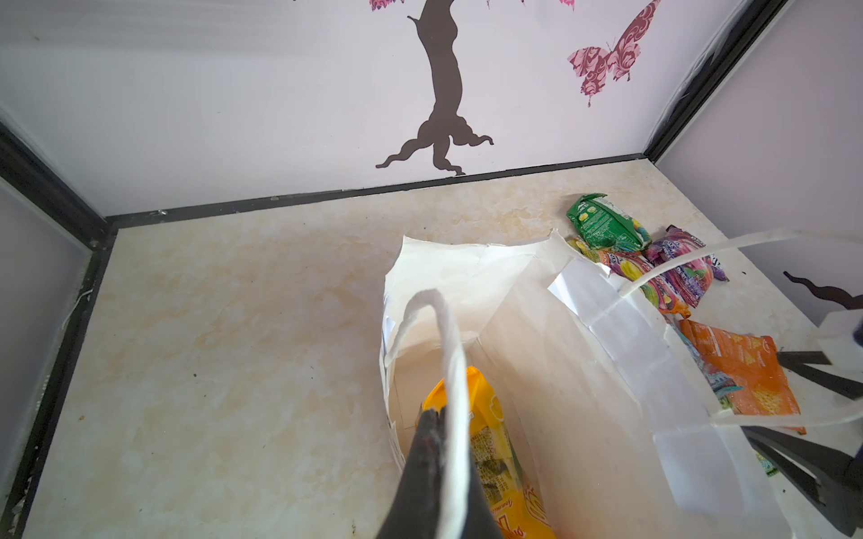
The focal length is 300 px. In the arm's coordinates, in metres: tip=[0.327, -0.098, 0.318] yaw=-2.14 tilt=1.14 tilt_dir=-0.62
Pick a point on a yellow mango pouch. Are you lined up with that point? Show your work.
Yellow mango pouch: pixel (513, 500)
Spot straight below the gripper: (403, 490)
Gap right in the picture ≈ 0.089 m
Gap up in the picture ≈ -0.012 m
Picture right, in the arm's axes = (cos(yaw), sin(yaw)) = (cos(-2.14), sin(-2.14)) = (-0.539, -0.842)
Picture up, in the arm's axes = (-sin(yaw), cos(yaw)) = (0.842, -0.539)
Move = gap right × picture right + gap up × picture up = 0.089 × (-0.539, -0.842) + (-0.012) × (0.842, -0.539) = (-0.058, -0.068) m
Goal = tip + move = (0.327, -0.098) + (-0.058, -0.068) = (0.269, -0.166) m
Distance to move = √((-0.058)² + (-0.068)²) = 0.089 m
Lined up (within 0.02 m)? 0.089 ≥ 0.02, so no
